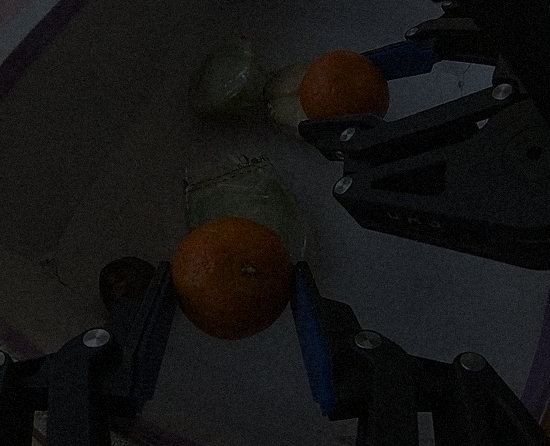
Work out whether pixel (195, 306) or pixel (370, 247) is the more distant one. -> Pixel (370, 247).
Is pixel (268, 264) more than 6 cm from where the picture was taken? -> Yes.
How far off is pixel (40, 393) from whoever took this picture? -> 6.1 cm.
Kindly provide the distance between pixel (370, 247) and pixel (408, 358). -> 14.5 cm.
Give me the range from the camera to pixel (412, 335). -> 20.0 cm.
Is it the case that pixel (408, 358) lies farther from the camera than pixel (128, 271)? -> No.
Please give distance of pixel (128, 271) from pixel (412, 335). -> 17.0 cm.
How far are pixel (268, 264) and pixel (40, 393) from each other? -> 7.3 cm.
